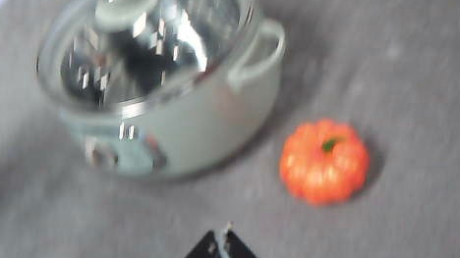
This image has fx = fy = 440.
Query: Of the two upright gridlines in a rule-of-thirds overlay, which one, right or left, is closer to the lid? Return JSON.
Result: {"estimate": "left"}
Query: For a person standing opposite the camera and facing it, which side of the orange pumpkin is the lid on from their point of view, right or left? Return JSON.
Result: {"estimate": "right"}
